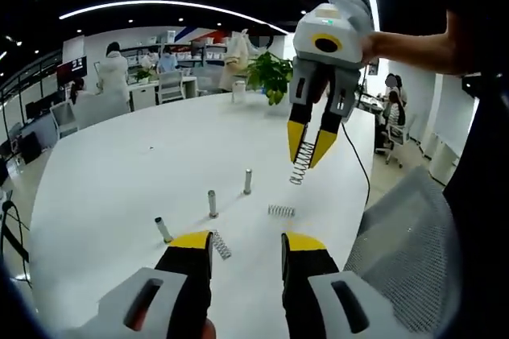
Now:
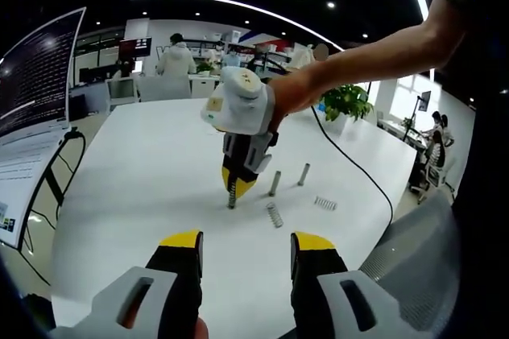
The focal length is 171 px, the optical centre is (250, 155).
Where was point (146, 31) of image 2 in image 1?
[83, 49]
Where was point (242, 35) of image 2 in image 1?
[178, 34]
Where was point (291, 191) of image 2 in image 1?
[237, 204]
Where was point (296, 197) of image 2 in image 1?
[244, 211]
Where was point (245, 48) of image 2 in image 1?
[181, 46]
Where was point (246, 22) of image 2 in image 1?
[180, 19]
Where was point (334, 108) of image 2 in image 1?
[276, 90]
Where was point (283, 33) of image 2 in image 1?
[219, 24]
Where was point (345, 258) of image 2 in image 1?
hidden
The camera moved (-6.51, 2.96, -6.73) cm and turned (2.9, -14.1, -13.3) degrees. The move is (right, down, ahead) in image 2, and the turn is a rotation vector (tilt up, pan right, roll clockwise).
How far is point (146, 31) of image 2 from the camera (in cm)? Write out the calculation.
Same point in image 1: (83, 49)
Lens distortion: too large to triangulate
Depth: about 366.0 cm
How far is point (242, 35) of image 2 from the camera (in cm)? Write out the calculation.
Same point in image 1: (178, 34)
Lens distortion: too large to triangulate
Depth: about 490.8 cm
